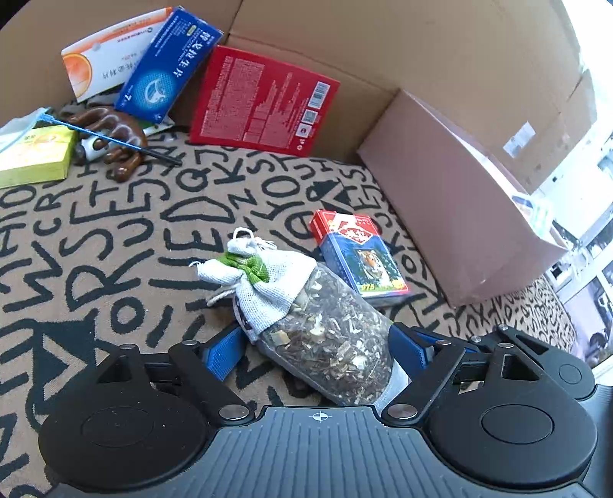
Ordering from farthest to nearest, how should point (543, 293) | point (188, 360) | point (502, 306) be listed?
point (543, 293) → point (502, 306) → point (188, 360)

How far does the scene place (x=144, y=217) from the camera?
0.175m

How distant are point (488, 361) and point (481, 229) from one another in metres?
0.195

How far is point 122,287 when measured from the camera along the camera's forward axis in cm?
14.0

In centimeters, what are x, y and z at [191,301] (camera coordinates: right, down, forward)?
(-7.4, 2.4, 15.6)

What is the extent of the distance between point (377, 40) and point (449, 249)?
25.3 cm

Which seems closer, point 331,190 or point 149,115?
point 149,115

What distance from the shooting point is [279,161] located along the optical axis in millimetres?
281

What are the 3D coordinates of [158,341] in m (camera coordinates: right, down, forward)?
(-0.086, 0.043, 0.133)

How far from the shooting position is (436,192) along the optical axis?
0.929 ft

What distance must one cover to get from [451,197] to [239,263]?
0.763 feet

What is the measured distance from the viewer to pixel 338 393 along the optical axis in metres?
0.123

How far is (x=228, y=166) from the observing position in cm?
24.4

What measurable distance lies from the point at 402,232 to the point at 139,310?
10.81 inches

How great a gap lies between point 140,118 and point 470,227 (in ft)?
1.098

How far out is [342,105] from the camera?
321mm

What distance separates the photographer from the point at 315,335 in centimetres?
12.1

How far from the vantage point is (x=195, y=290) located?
0.531 feet

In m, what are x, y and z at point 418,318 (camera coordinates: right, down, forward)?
(0.088, 0.051, 0.235)

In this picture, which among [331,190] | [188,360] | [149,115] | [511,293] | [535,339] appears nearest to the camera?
[188,360]

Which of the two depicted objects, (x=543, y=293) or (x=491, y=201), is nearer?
(x=491, y=201)

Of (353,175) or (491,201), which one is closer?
(491,201)

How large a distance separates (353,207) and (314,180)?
51 millimetres
